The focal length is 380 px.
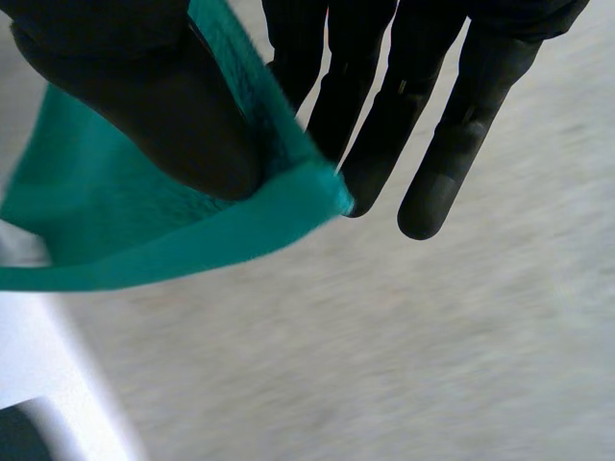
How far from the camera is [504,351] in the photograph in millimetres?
623

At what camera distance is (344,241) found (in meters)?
0.584

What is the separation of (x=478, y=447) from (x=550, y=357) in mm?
193

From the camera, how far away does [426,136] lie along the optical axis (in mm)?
591

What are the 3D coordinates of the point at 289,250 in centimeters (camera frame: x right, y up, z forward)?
(-2.2, -3.5, 57.6)

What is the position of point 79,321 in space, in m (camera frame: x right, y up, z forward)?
(-0.326, -0.136, 0.545)

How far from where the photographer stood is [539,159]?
61.5 cm

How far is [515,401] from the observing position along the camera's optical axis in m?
0.630

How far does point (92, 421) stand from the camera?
49.7 cm

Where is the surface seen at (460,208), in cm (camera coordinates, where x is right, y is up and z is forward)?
(25.0, 3.0, 60.3)

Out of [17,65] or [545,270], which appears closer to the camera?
[17,65]

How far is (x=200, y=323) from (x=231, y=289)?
68 mm

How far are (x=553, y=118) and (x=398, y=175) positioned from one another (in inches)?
11.05

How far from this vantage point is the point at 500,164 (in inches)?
23.92

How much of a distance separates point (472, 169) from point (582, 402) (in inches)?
17.70

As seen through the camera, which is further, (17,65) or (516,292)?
(516,292)

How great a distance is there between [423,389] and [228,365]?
1.033 ft

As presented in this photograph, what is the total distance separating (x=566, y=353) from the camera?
0.637m

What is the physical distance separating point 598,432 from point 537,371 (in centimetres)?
16.2

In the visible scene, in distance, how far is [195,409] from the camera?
570 mm
